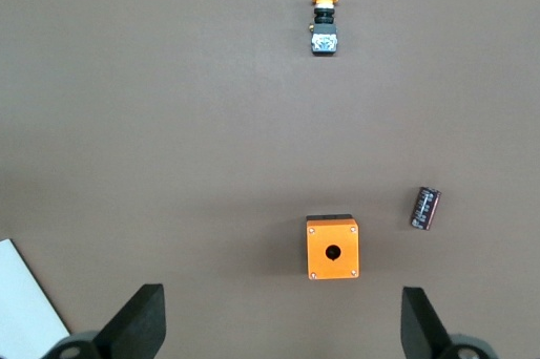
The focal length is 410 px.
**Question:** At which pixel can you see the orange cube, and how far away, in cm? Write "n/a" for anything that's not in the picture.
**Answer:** column 333, row 247, 58.4 centimeters

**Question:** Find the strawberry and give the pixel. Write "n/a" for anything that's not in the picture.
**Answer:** n/a

